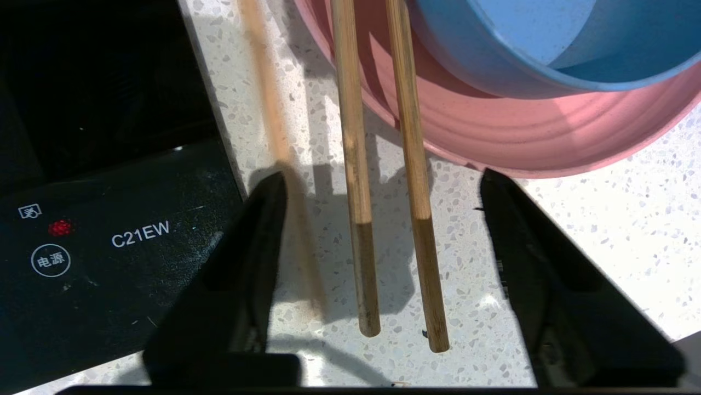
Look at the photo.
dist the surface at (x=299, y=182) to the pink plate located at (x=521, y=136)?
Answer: approximately 9.4cm
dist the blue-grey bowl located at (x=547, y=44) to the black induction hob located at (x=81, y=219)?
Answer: approximately 19.3cm
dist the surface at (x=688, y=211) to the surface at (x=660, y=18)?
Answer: approximately 9.5cm
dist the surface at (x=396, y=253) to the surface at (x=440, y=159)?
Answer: approximately 4.5cm
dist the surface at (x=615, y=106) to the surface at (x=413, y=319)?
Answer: approximately 12.6cm
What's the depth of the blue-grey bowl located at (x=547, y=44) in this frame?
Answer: approximately 14.5cm
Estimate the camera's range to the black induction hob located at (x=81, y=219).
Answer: approximately 13.0cm
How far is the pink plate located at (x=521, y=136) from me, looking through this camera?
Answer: approximately 14.7cm
